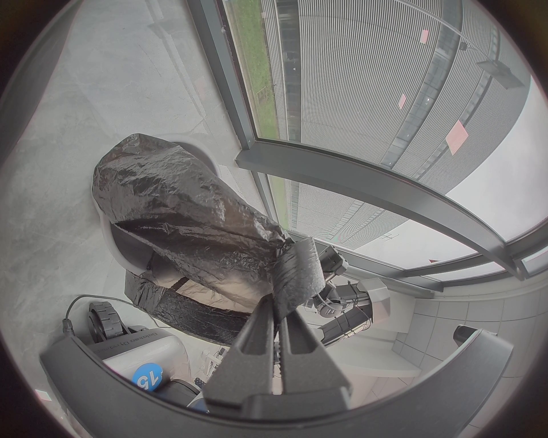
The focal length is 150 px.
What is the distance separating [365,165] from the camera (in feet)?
1.908

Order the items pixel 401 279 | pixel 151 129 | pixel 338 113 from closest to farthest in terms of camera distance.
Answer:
pixel 151 129 < pixel 338 113 < pixel 401 279

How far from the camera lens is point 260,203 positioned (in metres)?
1.188

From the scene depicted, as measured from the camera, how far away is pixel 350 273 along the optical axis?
6.769 ft

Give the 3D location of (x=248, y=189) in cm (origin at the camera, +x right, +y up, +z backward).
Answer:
(-16.1, 19.2, -92.1)

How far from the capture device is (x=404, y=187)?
521 millimetres

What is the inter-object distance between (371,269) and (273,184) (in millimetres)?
1856

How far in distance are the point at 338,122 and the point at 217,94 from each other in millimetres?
469

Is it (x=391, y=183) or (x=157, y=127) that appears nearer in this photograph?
(x=157, y=127)

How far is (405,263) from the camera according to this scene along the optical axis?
145.5cm

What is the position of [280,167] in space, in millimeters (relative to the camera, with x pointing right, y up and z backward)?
(30, 231, -631)

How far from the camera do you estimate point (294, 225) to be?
5.633 ft

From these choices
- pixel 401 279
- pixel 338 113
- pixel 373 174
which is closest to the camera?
pixel 338 113

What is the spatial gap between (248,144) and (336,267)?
2.139 feet

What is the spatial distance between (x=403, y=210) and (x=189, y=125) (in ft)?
2.850

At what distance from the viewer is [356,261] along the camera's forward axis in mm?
1874

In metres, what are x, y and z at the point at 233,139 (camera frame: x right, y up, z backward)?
(-0.184, 0.369, -0.614)

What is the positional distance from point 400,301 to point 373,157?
2959mm

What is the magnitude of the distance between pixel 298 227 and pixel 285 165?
1.147 m

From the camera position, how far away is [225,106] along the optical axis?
1.578 ft

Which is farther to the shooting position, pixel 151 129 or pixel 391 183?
pixel 391 183

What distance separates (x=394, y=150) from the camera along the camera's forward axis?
1.515ft

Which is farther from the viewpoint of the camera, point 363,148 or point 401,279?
point 401,279
